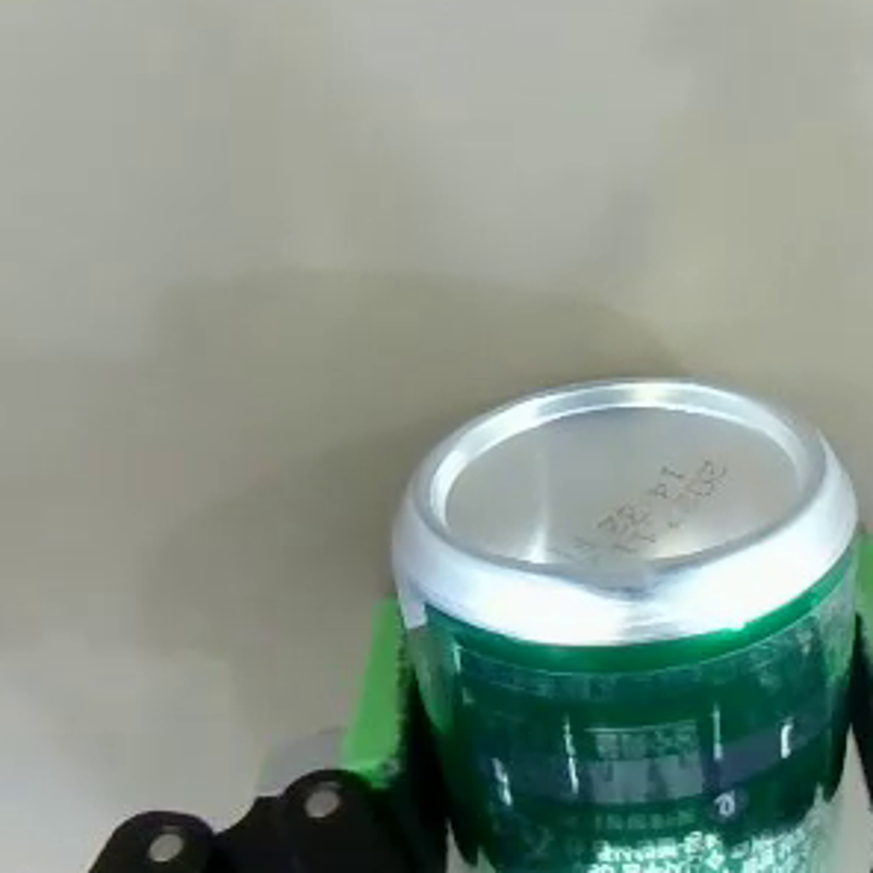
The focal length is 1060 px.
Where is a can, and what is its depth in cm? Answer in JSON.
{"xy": [626, 547], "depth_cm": 10.7}
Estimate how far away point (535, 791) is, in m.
0.106
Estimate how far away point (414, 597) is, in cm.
11.0
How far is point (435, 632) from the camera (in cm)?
10.8
